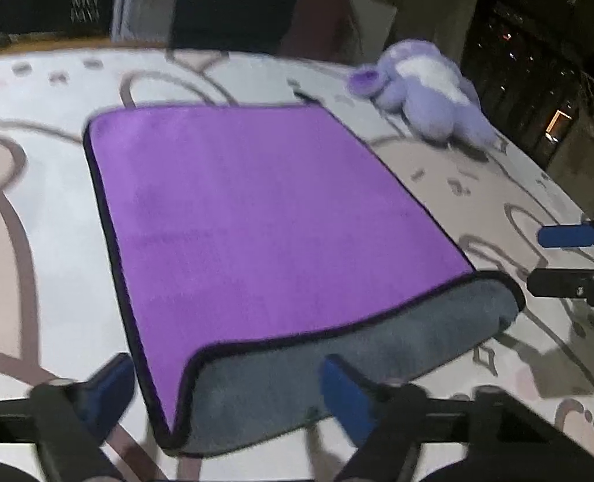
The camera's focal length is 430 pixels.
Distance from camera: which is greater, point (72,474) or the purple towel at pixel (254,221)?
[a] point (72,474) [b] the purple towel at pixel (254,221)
b
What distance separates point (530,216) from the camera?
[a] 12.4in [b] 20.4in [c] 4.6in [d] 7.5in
b
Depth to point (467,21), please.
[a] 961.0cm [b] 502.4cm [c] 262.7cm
c
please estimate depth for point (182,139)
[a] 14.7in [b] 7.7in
a
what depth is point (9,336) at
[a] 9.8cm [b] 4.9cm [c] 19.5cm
c
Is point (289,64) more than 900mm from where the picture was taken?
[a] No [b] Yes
a
